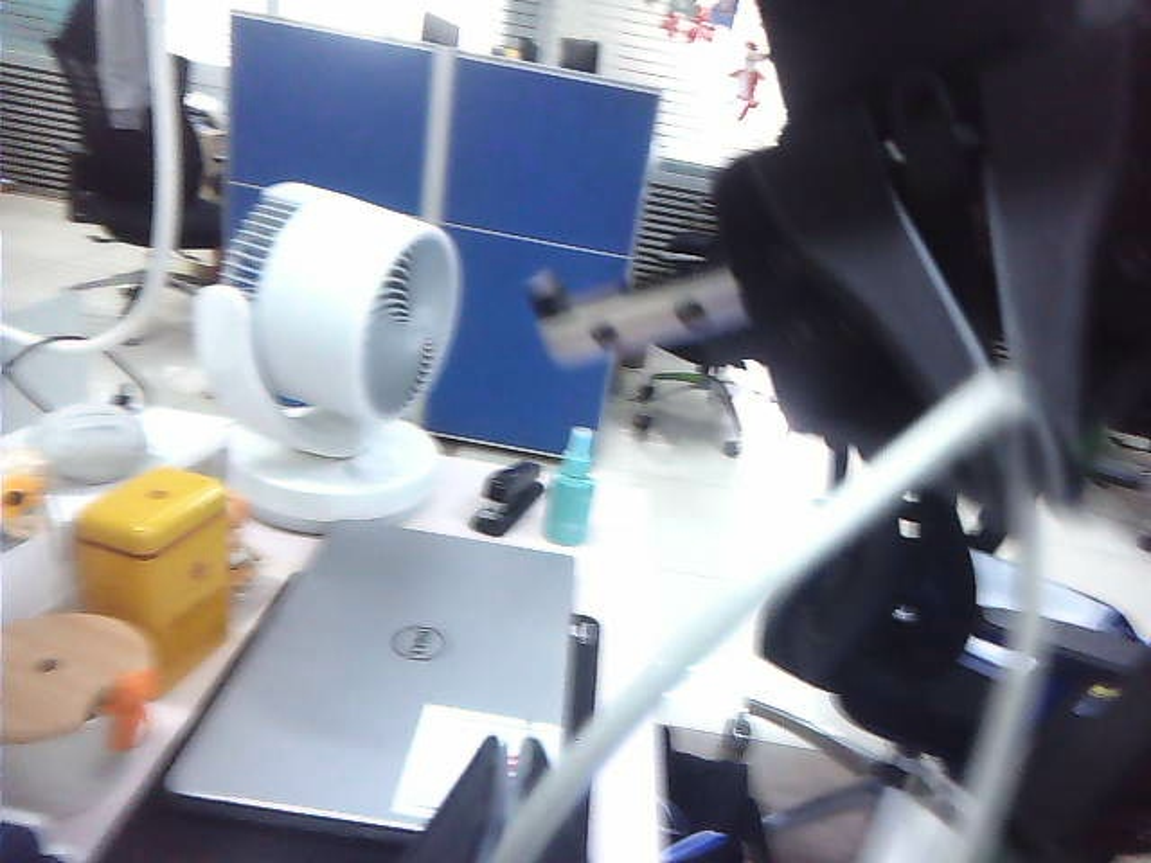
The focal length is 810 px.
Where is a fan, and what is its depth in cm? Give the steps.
Pixel: (326, 328)
Endpoints: (297, 530), (341, 194)
Apparent size = √((341 - 297)² + (530 - 194)²) = 339 px
True size ≈ 31.1 cm
Distance from the camera = focal length × true size / apparent size = 810 × 31.1 / 339 = 74.3 cm
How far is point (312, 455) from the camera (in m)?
0.806
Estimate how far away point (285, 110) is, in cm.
252.3
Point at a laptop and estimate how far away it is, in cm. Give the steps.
Pixel: (414, 646)
Endpoints: (242, 658), (564, 707)
Apparent size = √((564 - 242)² + (707 - 658)²) = 326 px
True size ≈ 22.7 cm
Distance from the camera = focal length × true size / apparent size = 810 × 22.7 / 326 = 56.4 cm
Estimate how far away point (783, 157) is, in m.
0.146
